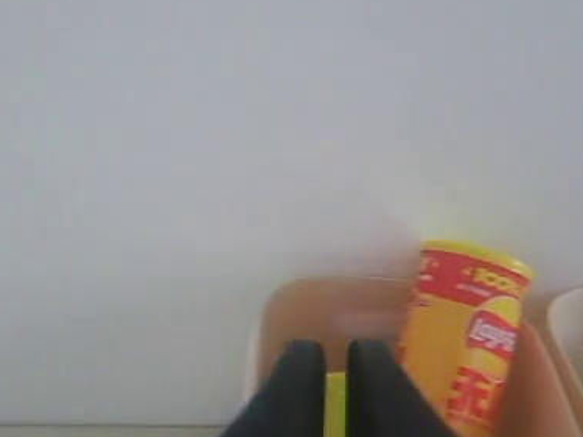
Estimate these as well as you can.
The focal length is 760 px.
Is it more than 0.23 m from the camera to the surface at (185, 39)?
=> Yes.
